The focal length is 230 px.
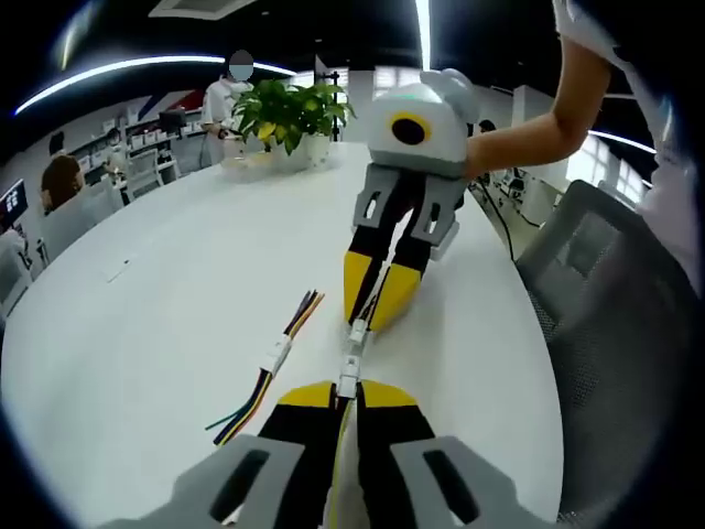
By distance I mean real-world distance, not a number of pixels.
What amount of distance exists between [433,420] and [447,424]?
1.1 cm

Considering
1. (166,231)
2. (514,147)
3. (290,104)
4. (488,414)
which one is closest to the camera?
(488,414)

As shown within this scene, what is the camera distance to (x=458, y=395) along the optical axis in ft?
0.460

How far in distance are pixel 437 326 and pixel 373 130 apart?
0.559 ft

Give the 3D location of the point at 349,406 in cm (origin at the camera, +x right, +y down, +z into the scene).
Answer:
(-0.1, 7.4, 11.4)

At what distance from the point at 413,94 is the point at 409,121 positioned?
0.91 inches

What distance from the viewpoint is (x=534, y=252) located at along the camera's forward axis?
26.0cm

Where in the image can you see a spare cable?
(275, 355)

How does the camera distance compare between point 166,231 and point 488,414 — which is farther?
point 166,231

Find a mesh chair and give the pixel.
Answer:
(611,287)

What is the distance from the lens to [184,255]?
278mm

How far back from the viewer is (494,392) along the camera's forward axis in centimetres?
13.8

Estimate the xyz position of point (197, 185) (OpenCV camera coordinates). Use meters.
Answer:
(-0.527, -0.300, 0.634)

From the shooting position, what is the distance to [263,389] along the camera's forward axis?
0.458ft

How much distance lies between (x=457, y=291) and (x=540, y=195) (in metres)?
3.364

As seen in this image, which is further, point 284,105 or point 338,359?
point 284,105

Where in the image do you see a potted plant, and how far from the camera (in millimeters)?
[289, 115], 543 millimeters

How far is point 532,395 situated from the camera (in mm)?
128

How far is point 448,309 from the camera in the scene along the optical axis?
0.214 metres

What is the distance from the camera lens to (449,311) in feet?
0.694

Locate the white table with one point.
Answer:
[143, 287]
